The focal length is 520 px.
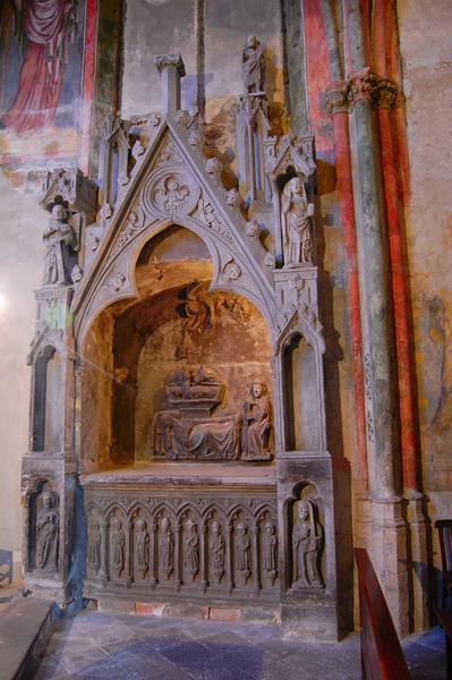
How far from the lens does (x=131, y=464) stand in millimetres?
6207

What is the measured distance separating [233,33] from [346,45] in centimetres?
186

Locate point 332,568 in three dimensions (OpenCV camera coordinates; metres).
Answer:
(0.88, 1.88, 4.31)

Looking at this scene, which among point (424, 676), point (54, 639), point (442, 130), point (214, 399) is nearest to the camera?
point (424, 676)

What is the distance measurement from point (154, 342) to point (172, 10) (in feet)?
14.4

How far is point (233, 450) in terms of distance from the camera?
5.87m

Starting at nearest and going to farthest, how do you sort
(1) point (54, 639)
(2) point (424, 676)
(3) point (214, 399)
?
(2) point (424, 676) → (1) point (54, 639) → (3) point (214, 399)

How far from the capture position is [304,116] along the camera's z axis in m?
5.75

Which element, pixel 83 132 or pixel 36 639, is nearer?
pixel 36 639

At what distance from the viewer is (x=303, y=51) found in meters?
5.96

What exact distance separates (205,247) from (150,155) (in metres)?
1.12

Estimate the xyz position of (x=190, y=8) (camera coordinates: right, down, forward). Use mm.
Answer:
(-460, -4341, 6840)

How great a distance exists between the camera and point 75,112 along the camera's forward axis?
21.7 feet

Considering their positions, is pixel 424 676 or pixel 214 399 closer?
pixel 424 676

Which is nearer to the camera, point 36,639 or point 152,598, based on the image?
point 36,639

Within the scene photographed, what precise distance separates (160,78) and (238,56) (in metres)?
1.04

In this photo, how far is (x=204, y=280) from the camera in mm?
6199

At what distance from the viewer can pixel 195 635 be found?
14.1ft

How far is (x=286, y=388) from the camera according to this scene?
471 centimetres

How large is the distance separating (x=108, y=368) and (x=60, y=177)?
2119 millimetres

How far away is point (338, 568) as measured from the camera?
457 cm

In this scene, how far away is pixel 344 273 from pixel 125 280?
2.18 meters

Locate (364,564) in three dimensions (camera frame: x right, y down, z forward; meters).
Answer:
(0.78, 1.27, 2.94)
